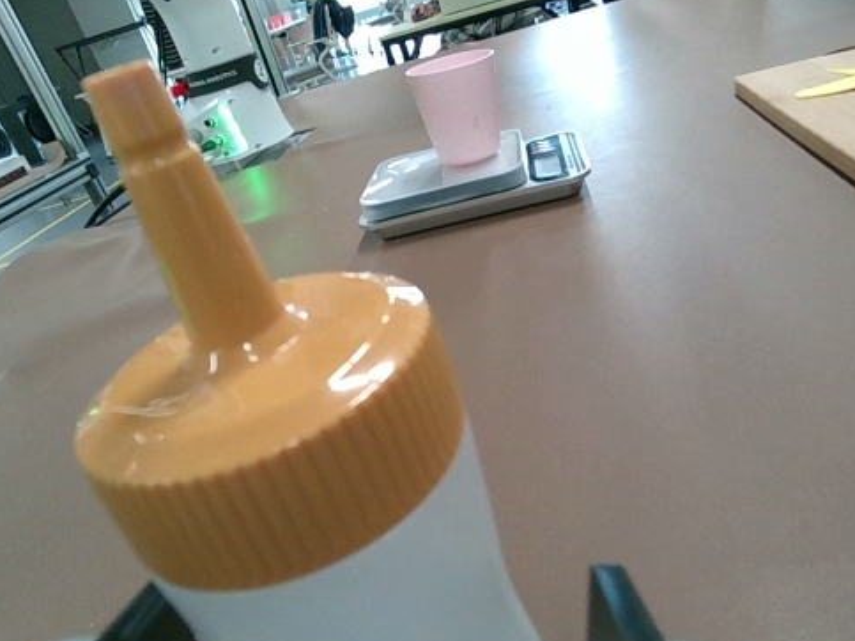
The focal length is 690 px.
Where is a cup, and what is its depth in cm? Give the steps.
Location: (454, 87)
Endpoints: (423, 120), (498, 95)
Span in pixels = sqrt((498 - 423)**2 + (120 - 95)**2) = 79 px
Physical span ~ 6.7 cm
Distance from the camera = focal length * physical span / span in pixels = 690 * 6.7 / 79 = 58.5 cm
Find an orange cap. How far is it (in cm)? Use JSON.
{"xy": [285, 424], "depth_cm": 7.5}
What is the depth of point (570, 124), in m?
0.78
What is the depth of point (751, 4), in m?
1.14
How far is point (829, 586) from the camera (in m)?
0.21
